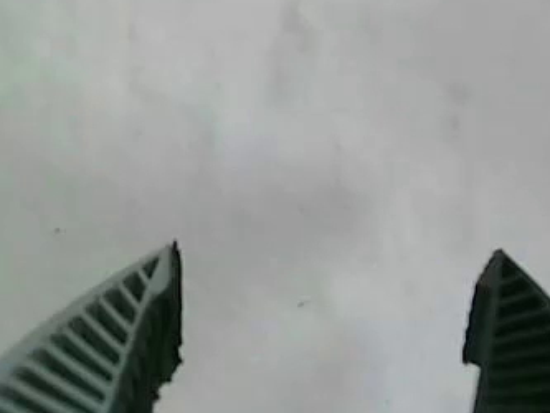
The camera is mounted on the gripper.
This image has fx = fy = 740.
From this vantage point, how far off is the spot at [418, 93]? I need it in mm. 156
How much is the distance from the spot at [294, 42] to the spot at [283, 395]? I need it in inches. 2.9
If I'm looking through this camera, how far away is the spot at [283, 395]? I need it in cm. 16.1
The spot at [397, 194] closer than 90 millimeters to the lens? Nope
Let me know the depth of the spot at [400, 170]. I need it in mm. 157
